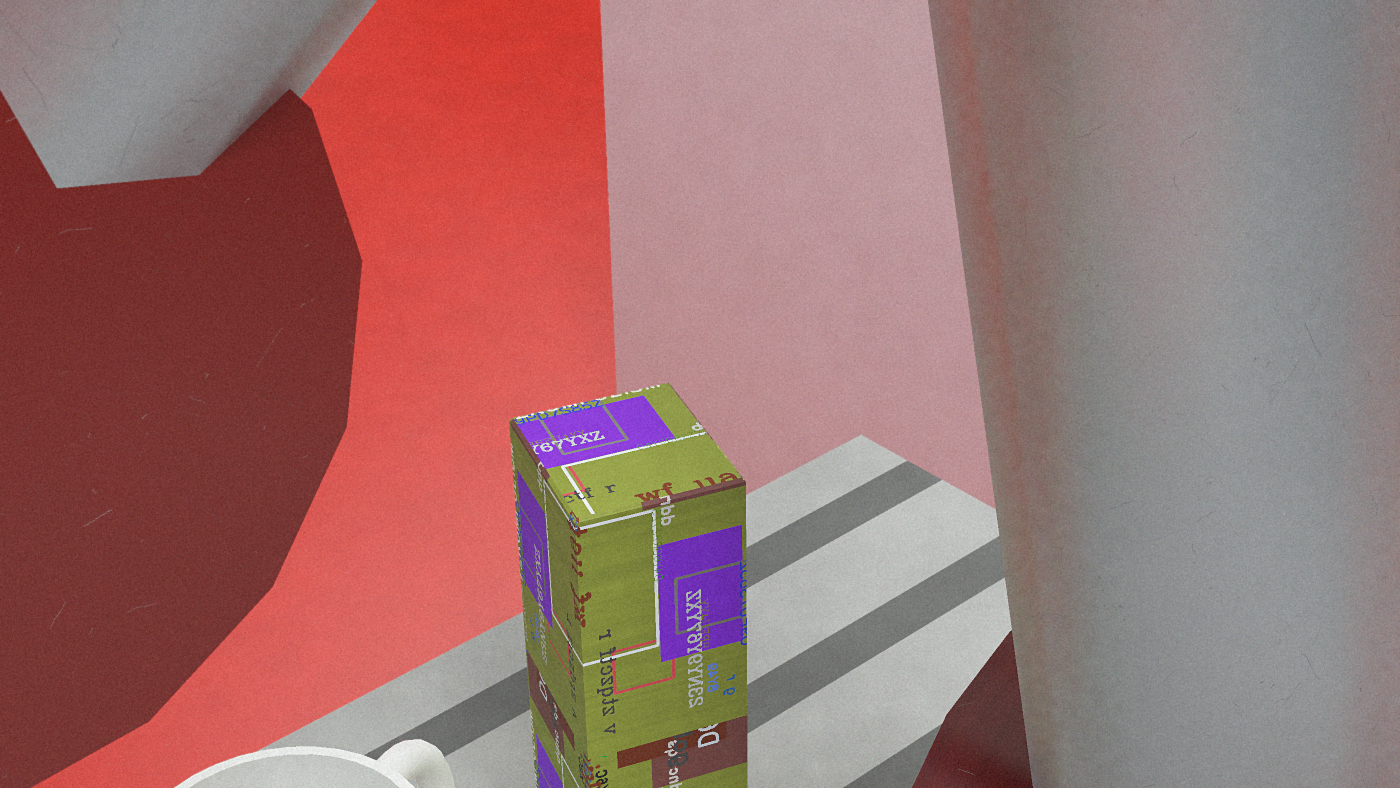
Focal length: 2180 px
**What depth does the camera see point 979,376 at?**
From the viewpoint of this photo, point 979,376 is 34.3 centimeters away.

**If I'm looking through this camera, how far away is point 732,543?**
In camera coordinates, point 732,543 has a depth of 49.8 centimeters.

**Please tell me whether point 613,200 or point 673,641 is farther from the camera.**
Between point 613,200 and point 673,641, the object deeper in the scene is point 613,200.

